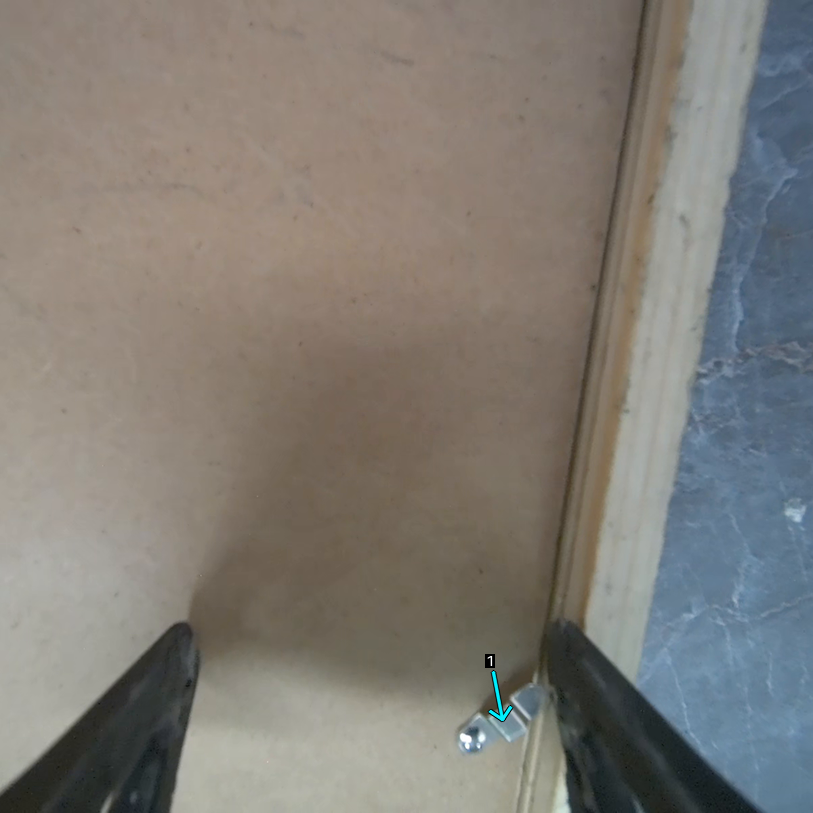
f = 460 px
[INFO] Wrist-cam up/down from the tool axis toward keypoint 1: down
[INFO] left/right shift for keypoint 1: right: 3 cm
